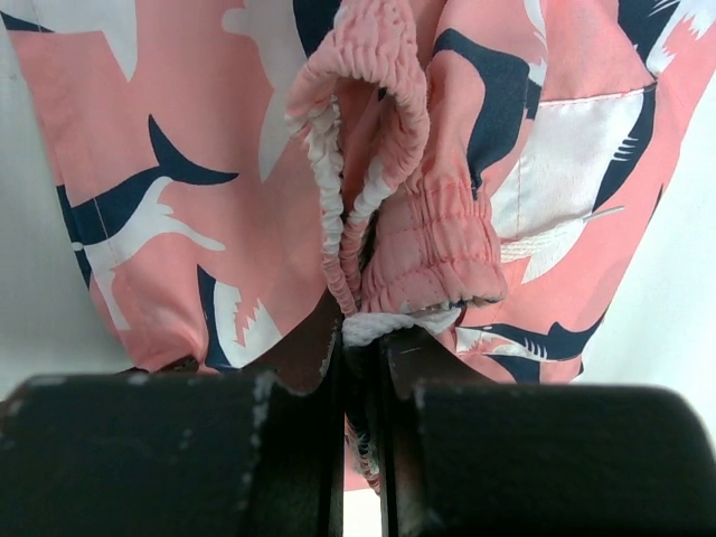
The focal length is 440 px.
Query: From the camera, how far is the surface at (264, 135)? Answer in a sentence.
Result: The z-distance from the camera to the surface at (264, 135) is 17.6 centimeters.
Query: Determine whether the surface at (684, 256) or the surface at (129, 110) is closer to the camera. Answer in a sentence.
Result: Looking at the surface at (684, 256) and the surface at (129, 110), the camera sits closer to the surface at (129, 110).
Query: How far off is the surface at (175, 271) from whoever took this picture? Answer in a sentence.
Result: By my estimate, the surface at (175, 271) is 19.6 centimeters from the camera.
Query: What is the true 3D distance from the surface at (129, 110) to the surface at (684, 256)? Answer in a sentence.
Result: The actual distance between the surface at (129, 110) and the surface at (684, 256) is close to 31.6 centimeters.
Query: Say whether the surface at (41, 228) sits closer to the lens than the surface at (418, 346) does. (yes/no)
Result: No.
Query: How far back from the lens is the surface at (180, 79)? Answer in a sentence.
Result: In camera coordinates, the surface at (180, 79) has a depth of 16.4 centimeters.
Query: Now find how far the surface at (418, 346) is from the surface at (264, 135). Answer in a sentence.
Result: As the crow flies, the surface at (264, 135) to the surface at (418, 346) is 12.0 centimeters.
